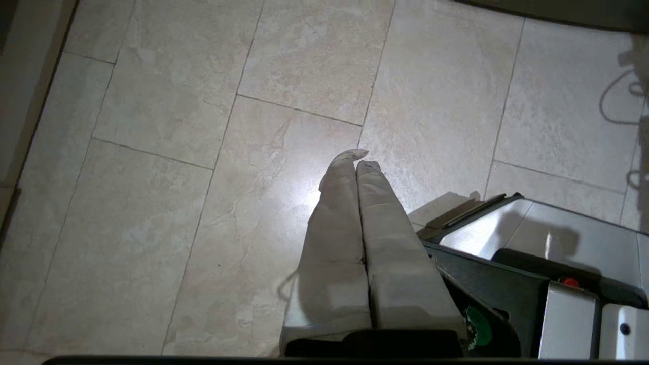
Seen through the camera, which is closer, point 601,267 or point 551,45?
point 601,267

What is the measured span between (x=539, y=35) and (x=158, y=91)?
100.8 cm

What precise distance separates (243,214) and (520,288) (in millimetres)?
623

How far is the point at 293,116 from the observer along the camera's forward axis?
87.4cm

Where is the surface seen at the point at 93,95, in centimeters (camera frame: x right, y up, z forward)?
(-61.8, 24.3, 90.0)

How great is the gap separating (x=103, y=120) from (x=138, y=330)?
0.560m

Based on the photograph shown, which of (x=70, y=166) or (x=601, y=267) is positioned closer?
(x=601, y=267)

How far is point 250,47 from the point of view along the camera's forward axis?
89.4 centimetres

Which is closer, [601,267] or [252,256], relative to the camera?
[601,267]

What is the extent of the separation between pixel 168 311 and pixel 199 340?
0.110m

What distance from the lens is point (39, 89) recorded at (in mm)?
867

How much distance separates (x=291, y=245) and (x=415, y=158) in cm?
38.2

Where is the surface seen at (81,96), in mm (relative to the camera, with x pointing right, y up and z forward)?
(-648, 242, 900)

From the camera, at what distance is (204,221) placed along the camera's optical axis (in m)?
0.867

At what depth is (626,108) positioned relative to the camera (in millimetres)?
837

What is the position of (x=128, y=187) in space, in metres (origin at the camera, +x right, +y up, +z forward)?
(-0.511, -0.005, 0.880)

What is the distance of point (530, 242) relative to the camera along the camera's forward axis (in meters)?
0.566

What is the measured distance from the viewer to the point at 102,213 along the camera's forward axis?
88.0 centimetres

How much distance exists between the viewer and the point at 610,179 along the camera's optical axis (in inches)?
32.35

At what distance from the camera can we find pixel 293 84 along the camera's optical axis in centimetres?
88.0

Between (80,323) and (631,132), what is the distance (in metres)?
1.480
